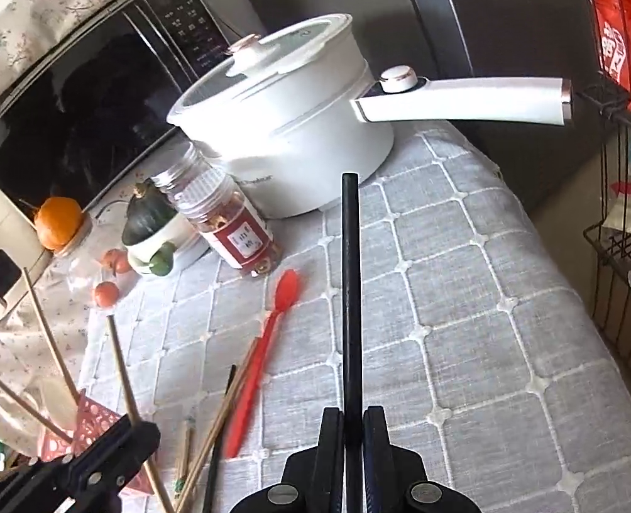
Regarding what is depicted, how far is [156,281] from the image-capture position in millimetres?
523

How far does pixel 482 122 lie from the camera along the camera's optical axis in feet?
1.642

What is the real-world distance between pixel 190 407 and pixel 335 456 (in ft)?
0.988

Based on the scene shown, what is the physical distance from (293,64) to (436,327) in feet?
0.824

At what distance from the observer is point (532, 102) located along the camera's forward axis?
0.867 ft

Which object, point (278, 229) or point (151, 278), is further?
point (151, 278)

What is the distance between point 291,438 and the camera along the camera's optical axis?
274 mm

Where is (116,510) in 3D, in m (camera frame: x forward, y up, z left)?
(0.126, -0.105, 0.092)

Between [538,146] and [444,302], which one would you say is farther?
[538,146]

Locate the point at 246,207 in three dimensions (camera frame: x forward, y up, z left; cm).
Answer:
(37.7, 4.9, 6.8)

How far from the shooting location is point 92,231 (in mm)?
517

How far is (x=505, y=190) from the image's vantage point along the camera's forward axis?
354mm

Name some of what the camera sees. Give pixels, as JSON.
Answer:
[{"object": "black chopstick", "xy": [351, 286]}]

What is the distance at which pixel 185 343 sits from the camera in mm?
405

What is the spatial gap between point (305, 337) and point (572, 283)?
479mm

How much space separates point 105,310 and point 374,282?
1.465 feet

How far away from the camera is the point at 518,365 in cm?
22.8

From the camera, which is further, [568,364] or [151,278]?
[151,278]
